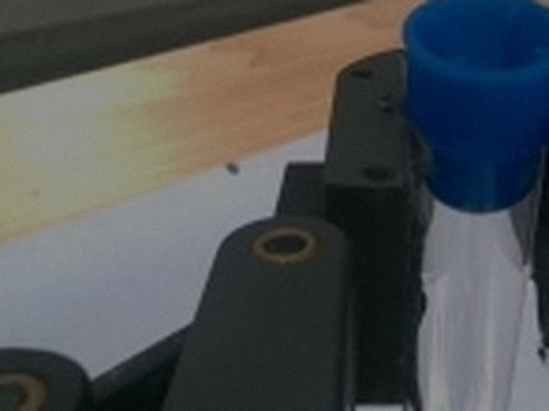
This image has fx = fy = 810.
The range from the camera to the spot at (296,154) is 31.9 centimetres.
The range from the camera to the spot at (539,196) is 9.5 centimetres.
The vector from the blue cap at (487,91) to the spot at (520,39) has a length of 1.3 centimetres.
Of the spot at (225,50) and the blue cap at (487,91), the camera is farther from the spot at (225,50).
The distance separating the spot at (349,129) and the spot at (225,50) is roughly 32.1 centimetres.
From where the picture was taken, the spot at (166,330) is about 26.1 centimetres away.
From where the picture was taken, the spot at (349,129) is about 8.9 centimetres away.
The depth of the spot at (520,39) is 9.1 centimetres.
